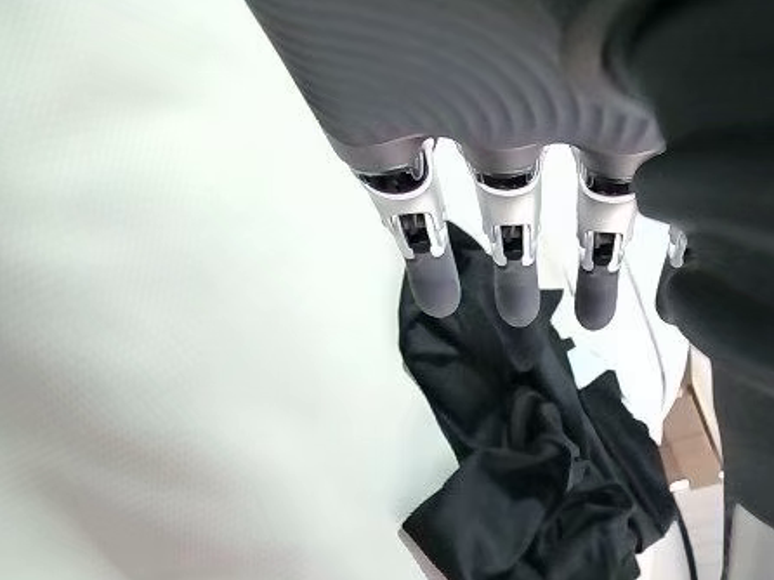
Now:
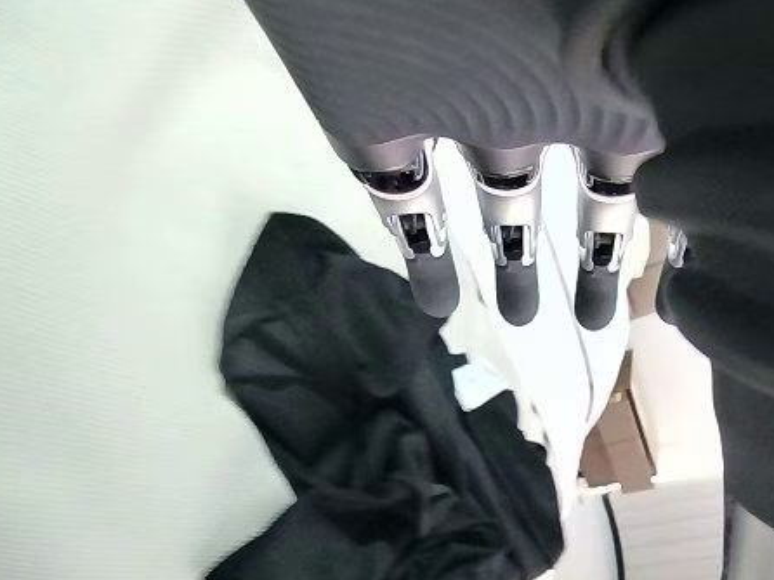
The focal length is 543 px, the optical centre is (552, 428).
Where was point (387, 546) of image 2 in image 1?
[537, 502]
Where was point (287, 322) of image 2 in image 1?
hidden
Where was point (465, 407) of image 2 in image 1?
[579, 385]
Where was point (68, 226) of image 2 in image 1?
[291, 232]
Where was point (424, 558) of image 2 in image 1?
[564, 516]
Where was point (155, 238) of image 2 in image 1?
[347, 241]
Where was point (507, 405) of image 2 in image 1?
[612, 383]
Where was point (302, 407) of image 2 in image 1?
[460, 381]
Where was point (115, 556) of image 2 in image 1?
[339, 504]
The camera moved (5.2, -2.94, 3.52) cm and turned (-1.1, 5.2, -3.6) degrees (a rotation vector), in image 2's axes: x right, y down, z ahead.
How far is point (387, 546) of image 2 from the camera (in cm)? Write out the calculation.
In image 1: (537, 502)
Lens distortion: small
Without the rotation = (537, 502) rotated by (1.1, -5.2, 3.6) degrees = (483, 489)
Disparity in x = 483 - 387 = 96 px
Pixels from centre = 483 - 552 = -69 px
Depth = (focal length * move right - pixels from centre * move ahead) / disparity = (543 * 5.2 - (-69) * 3.52) / 96 = (2823.6 - (-242.88)) / 96 = 3066.48 / 96 = 31.9 cm
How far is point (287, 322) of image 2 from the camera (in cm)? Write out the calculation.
In image 1: hidden, so can't triangulate
Depth ≈ 29.8 cm
